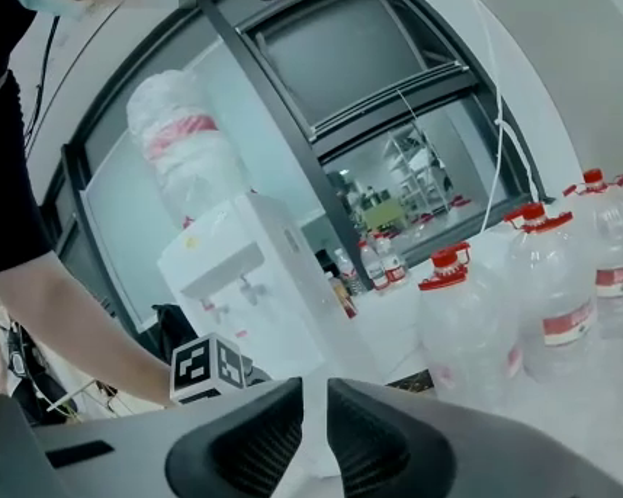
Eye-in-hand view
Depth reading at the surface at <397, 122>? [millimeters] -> 967 millimeters
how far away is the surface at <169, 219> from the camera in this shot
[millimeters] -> 1253 millimeters
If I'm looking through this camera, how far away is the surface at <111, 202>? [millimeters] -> 1347 millimeters
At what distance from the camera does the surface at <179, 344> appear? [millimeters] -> 1148 millimeters
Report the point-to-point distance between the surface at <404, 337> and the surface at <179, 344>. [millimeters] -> 1256 millimeters
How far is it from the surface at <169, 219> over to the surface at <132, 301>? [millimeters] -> 810 millimeters
